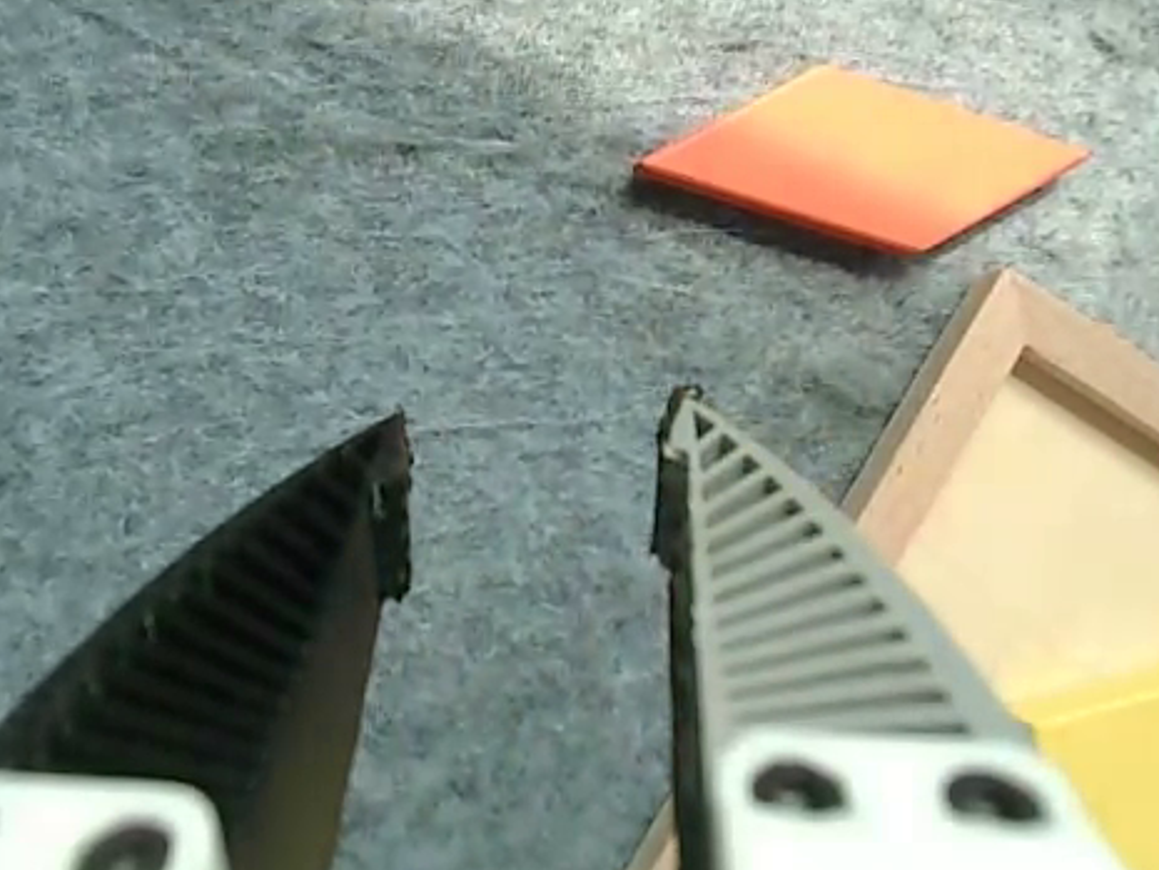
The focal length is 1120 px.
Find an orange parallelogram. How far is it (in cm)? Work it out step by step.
Location: (861, 158)
Endpoints: (837, 237), (885, 82)
Span in pixels = sqrt((885 - 837)**2 + (237 - 82)**2) = 162 px
True span ~ 2.6 cm
Depth = focal length * true span / span in pixels = 1120 * 2.6 / 162 = 18.0 cm
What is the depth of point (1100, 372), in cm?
18.7
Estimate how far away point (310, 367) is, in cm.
18.3
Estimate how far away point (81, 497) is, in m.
0.179
